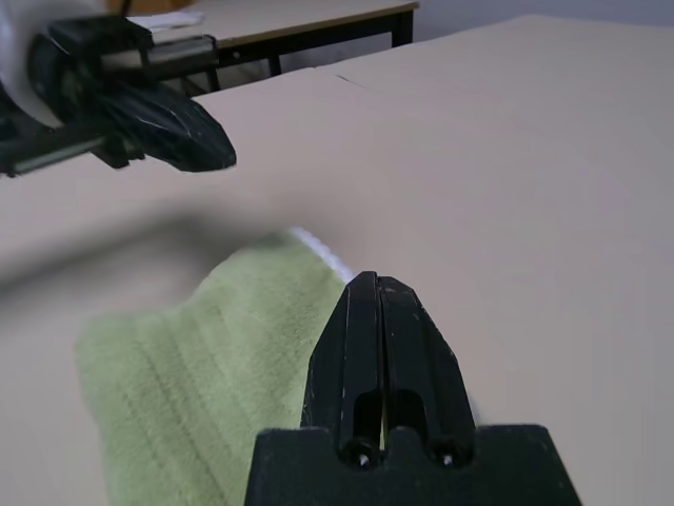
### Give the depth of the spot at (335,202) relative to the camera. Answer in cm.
34.5cm

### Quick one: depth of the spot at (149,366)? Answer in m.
0.218m

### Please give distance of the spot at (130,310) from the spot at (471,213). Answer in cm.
25.2cm

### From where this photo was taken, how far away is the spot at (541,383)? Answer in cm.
20.1cm

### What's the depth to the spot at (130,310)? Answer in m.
0.254m

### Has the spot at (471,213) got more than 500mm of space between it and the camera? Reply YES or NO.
NO

